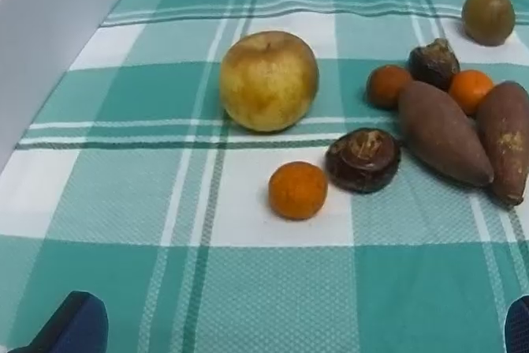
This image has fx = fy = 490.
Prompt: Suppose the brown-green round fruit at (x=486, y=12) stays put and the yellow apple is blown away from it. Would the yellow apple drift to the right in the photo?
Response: no

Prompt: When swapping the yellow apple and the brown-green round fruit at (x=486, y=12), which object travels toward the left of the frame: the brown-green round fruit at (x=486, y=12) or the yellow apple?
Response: the brown-green round fruit

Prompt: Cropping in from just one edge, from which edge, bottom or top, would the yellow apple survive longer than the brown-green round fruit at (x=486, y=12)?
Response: top

